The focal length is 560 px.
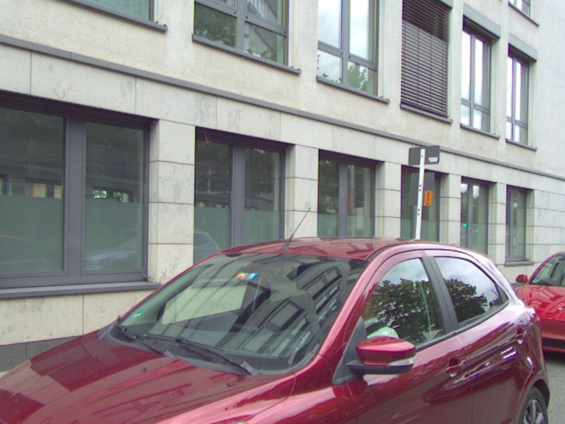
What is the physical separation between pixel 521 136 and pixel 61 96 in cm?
1488

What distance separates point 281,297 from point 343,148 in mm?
6261

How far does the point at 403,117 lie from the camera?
37.7 ft

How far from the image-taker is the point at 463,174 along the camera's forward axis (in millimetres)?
13559

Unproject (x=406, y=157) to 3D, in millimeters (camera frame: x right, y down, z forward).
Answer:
(2338, -1012, 11565)

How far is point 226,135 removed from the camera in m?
8.00

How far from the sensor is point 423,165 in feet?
36.1

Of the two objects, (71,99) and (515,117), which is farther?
(515,117)

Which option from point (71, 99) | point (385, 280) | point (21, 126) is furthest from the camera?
point (21, 126)

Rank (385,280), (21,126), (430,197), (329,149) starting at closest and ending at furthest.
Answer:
(385,280) → (21,126) → (329,149) → (430,197)

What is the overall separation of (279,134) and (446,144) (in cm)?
549

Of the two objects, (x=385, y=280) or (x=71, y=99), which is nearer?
(x=385, y=280)

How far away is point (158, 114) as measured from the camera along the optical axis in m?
6.85

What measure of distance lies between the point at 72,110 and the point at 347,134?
5204mm

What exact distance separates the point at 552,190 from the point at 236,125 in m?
13.3

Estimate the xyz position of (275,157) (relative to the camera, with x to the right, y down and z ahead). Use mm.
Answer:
(-138, -828, 9113)

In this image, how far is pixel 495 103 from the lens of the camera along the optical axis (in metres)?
15.4

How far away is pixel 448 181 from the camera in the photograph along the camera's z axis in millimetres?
13165

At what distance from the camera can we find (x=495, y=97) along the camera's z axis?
15402 millimetres

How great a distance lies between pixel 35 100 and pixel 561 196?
17045 millimetres

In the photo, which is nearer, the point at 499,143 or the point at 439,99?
the point at 439,99

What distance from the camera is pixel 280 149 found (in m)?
8.98

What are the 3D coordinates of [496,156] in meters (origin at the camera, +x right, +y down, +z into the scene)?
(5.12, -1.28, 14.95)
